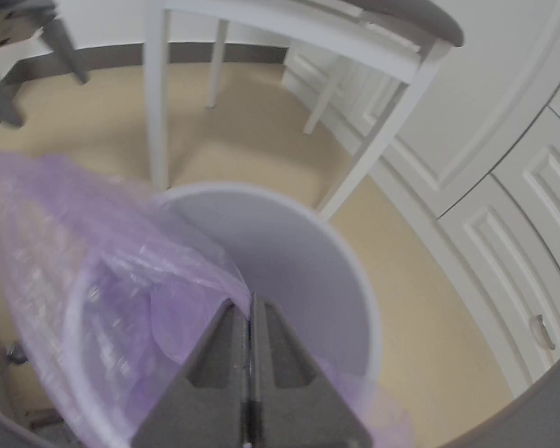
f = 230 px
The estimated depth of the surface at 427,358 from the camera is 17.3 in.
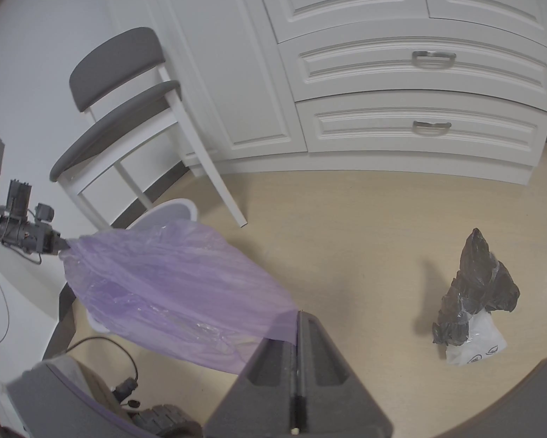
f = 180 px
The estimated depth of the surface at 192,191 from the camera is 37.4 in.
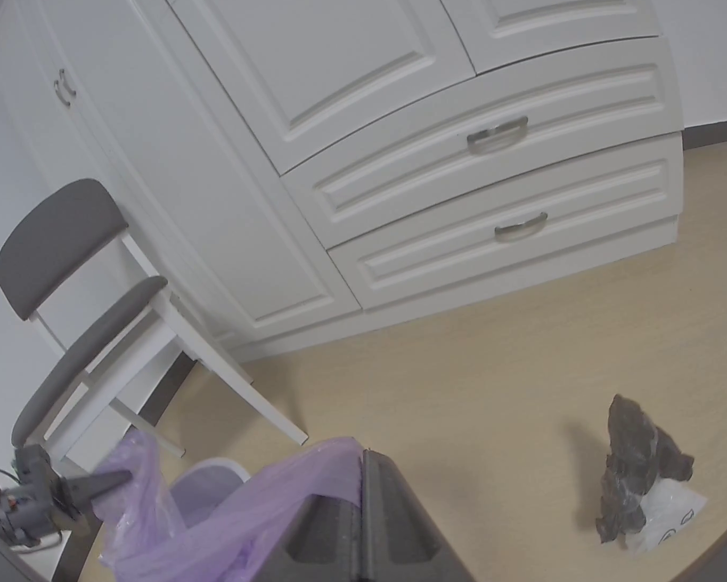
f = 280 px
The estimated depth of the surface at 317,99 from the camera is 16.9 in.
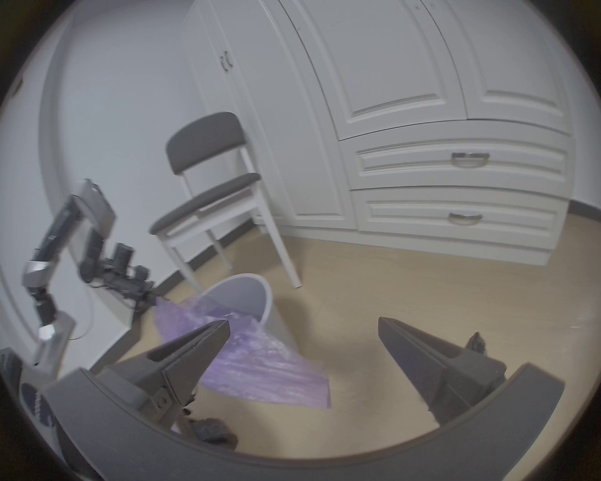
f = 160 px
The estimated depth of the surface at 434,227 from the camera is 17.9 in.
